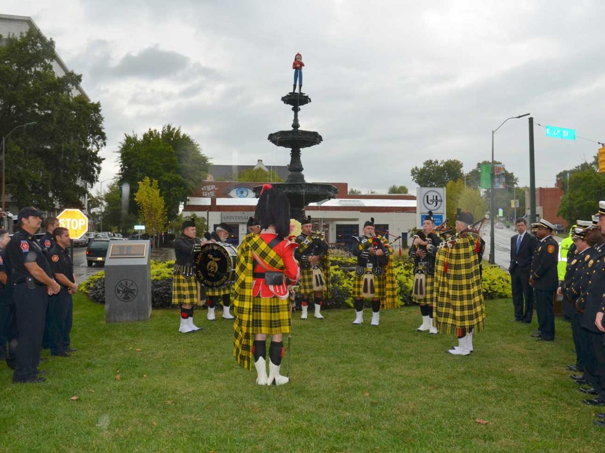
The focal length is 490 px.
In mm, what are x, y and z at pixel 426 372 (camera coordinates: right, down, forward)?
(1658, 1948, 6563)

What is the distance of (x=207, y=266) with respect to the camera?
9146 mm

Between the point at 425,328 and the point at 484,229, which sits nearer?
the point at 425,328

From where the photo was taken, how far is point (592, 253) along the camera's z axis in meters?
5.97

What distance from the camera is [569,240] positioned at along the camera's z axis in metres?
11.7

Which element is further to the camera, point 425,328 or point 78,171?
point 78,171

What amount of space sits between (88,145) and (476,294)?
140 ft

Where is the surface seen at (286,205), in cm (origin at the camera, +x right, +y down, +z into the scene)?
(-20, -26, 613)

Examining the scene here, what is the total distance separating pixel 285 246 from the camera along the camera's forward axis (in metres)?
5.94

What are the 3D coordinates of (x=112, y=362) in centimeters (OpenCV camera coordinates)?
(-270, 194, 706)

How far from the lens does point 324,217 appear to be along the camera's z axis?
48.6 meters

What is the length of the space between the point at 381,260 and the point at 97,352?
5.24m

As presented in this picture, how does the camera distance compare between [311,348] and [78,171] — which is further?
[78,171]

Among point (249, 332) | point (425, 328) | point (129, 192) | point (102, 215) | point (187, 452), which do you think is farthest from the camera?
point (102, 215)

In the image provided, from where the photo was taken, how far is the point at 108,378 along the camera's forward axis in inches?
249

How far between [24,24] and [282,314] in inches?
2621

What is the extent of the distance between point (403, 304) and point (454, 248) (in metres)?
5.26

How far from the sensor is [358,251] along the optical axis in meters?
9.74

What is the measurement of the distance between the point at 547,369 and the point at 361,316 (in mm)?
3862

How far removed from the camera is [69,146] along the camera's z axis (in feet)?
131

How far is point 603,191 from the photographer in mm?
62774

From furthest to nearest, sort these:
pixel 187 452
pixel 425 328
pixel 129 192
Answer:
pixel 129 192
pixel 425 328
pixel 187 452

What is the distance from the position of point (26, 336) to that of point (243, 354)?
269 cm
